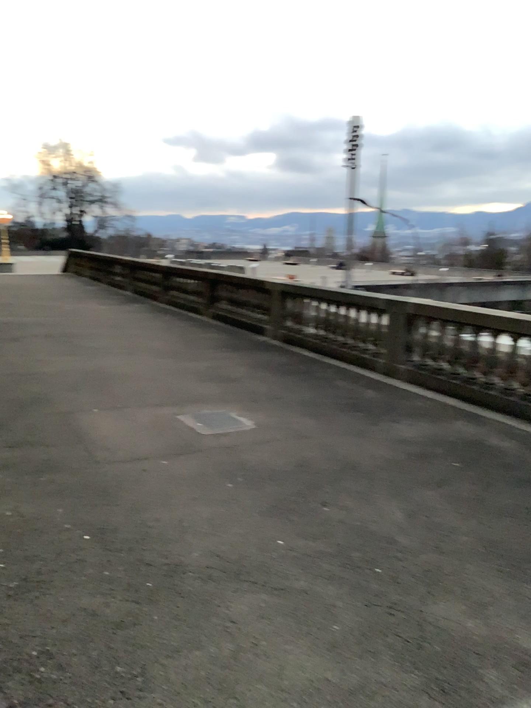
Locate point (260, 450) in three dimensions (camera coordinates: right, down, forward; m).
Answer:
(-0.04, 0.86, 4.84)

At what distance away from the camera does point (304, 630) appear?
263 centimetres

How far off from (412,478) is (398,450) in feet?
1.88

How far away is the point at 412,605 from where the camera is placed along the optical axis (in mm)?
2861

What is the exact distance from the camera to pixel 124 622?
103 inches

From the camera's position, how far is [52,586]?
2.84 metres

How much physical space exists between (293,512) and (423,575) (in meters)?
0.94

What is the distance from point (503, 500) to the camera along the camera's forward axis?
414 cm

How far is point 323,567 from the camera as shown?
124 inches

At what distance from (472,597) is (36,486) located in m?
2.78

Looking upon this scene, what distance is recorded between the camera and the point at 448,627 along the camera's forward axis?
8.91 ft

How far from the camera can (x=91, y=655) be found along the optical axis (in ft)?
7.86

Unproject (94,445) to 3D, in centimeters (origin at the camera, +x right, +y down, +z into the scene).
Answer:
(-138, 80, 475)

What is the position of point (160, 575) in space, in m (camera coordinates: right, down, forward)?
(-0.53, 1.16, 2.98)

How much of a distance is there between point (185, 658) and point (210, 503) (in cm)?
144

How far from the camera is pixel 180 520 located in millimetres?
3576
